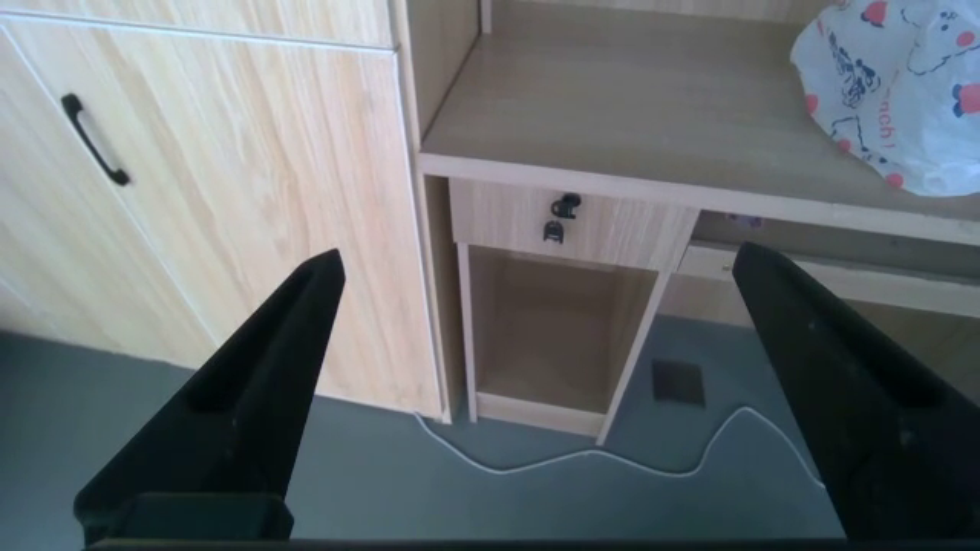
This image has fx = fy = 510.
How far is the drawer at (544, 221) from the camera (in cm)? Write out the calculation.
Real span ≈ 28.3 cm
Opposite edges: (451, 210), (687, 240)
Span in pixels = √((687 − 451)² + (240 − 210)²) = 238 px
Distance = focal length × real span ÷ span in pixels = 510 × 28.3 ÷ 238 = 60.6 cm
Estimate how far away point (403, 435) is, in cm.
104.3
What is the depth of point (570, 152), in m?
0.565
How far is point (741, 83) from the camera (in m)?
0.672
